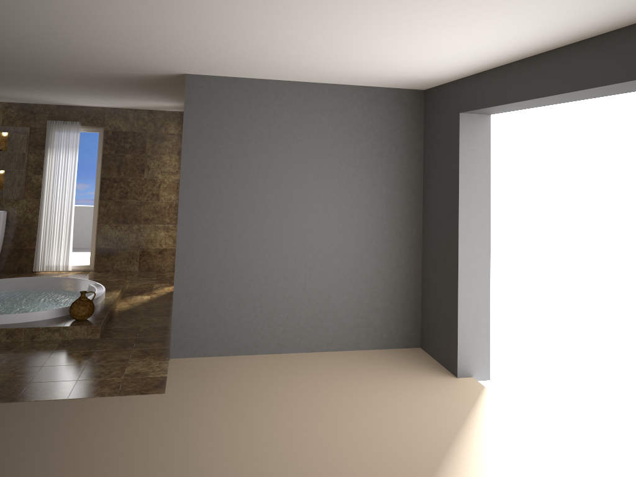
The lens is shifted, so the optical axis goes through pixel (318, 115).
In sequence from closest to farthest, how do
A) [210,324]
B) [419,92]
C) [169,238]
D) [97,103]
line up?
[210,324] < [419,92] < [97,103] < [169,238]

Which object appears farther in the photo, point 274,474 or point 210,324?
point 210,324

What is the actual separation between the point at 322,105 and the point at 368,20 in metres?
2.27

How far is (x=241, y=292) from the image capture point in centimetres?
483

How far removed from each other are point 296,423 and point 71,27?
2.94 metres

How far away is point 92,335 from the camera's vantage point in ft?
16.7

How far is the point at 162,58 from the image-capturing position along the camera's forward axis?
13.8ft

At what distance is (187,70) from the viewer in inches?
186

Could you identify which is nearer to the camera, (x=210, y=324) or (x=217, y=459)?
(x=217, y=459)

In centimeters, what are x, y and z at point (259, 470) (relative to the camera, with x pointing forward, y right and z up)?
(300, -32, -199)

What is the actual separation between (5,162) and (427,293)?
6419mm

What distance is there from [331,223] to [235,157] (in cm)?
109

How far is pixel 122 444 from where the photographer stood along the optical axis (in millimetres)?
3225

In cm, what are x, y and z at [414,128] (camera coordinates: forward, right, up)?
(533, 96, -14)

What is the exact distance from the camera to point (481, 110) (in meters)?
4.38

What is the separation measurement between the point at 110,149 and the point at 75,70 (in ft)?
11.9

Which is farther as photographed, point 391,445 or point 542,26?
point 391,445

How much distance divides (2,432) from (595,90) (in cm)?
416

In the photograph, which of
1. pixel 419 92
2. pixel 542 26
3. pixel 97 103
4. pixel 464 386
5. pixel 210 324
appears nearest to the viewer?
pixel 542 26

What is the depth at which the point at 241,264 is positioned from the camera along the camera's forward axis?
4851mm

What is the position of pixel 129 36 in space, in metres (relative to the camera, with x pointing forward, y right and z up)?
(3.49, -1.22, 0.51)

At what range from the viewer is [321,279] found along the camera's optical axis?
5001 mm

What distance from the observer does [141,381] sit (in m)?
4.16
